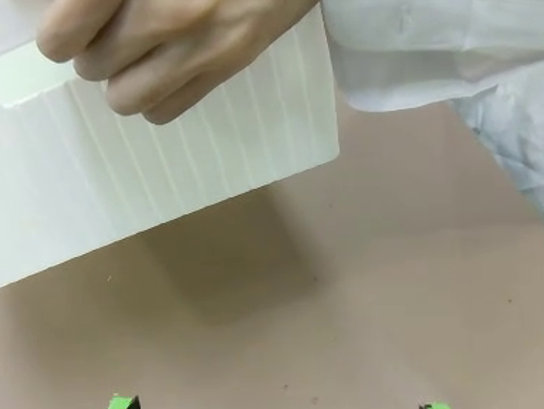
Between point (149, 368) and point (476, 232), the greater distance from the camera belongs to point (476, 232).
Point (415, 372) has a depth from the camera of 41.0cm.
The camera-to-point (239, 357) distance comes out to 42.1cm.
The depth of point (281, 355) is 42.1cm.
